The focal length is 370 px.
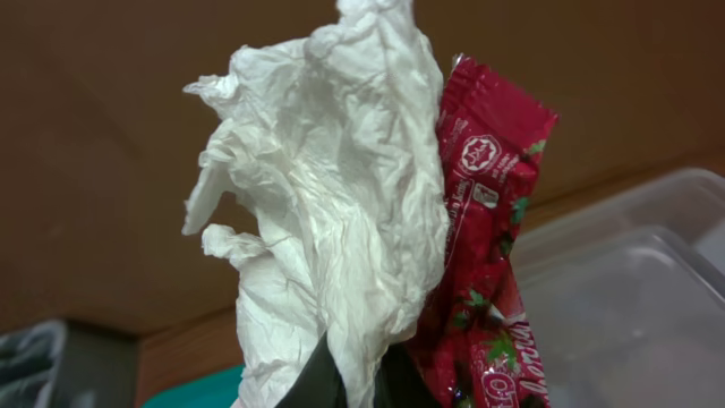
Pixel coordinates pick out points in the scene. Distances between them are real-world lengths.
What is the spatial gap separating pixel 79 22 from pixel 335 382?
0.719 ft

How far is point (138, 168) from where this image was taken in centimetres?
26.3

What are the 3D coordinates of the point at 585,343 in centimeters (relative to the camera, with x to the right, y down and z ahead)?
(21.2, 13.3, 34.3)

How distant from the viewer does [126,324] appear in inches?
17.16

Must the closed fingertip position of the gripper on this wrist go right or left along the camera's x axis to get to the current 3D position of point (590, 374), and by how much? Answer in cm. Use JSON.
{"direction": "right", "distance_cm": 20.8}

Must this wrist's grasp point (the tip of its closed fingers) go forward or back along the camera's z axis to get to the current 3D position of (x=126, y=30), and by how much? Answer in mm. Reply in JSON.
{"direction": "forward", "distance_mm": 96}

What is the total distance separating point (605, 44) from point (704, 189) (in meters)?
0.17

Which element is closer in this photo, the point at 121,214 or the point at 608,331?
the point at 121,214

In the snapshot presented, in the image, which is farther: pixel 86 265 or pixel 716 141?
pixel 716 141

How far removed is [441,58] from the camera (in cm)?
25.4

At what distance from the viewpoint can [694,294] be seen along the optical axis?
0.35 m

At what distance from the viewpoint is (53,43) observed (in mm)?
188

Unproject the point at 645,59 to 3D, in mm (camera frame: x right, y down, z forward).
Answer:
(241, -120, 307)

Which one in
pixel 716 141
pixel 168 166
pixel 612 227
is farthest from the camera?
pixel 716 141

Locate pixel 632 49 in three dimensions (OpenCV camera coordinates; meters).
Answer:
(0.221, -0.124, 0.294)

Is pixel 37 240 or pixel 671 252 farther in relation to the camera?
pixel 671 252

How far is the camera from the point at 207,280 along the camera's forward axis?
405mm

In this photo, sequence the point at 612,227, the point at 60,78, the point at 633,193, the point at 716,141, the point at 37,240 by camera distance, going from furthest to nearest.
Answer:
the point at 716,141
the point at 612,227
the point at 633,193
the point at 37,240
the point at 60,78

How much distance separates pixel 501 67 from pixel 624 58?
0.383ft

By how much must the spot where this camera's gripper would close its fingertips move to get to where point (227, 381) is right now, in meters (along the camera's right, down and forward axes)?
(-0.145, 0.161, 0.305)

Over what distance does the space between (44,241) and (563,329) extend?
46.7 cm

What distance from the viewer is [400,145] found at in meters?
0.08

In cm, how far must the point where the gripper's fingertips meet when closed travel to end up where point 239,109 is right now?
7.1

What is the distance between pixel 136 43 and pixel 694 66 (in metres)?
0.44

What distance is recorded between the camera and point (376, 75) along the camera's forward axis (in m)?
0.08

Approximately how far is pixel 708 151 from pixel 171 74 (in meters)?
0.57

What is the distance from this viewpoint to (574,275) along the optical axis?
0.38 m
